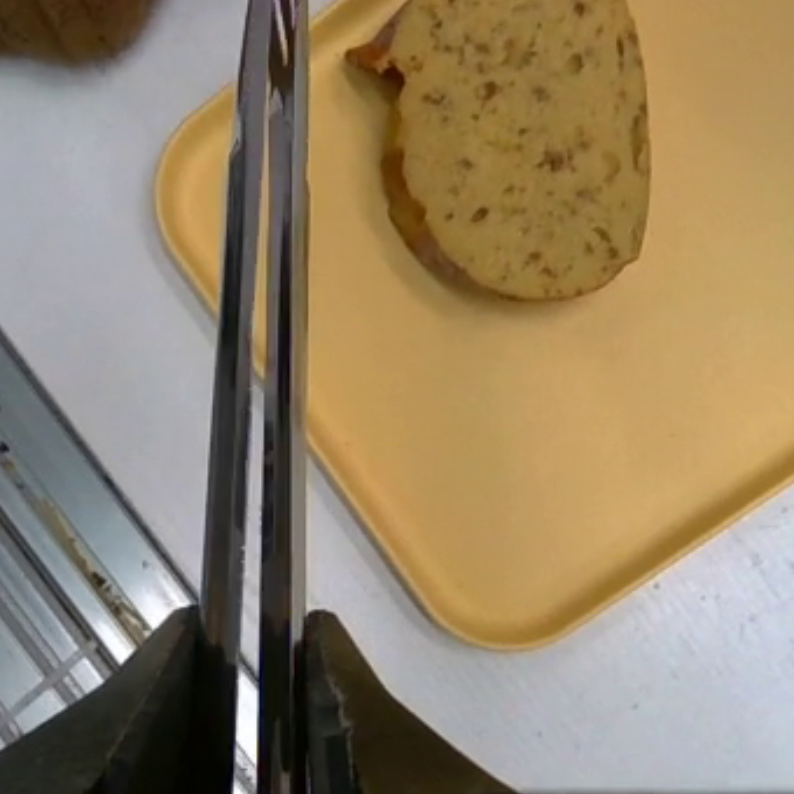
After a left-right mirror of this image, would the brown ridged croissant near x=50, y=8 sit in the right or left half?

right

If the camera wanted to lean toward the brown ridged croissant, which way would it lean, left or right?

left

